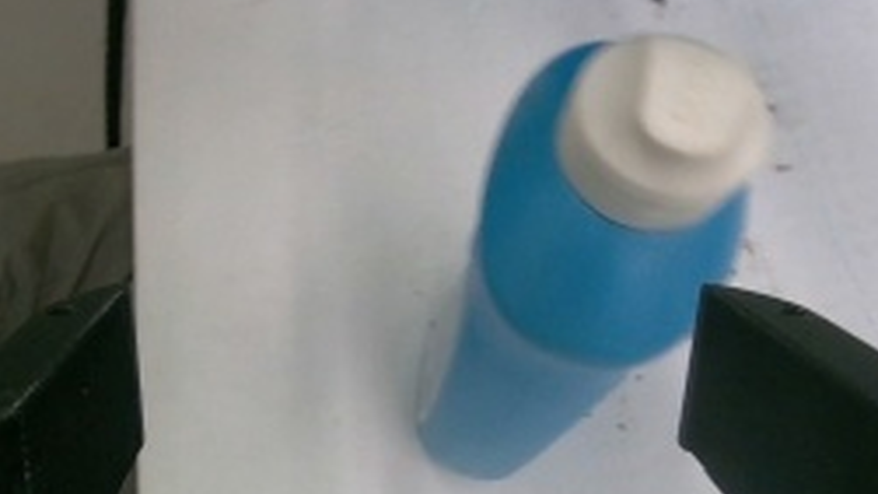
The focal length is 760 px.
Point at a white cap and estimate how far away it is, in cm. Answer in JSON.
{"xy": [666, 124], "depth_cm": 12.3}
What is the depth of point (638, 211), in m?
0.133
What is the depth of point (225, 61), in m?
0.361
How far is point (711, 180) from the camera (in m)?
0.126
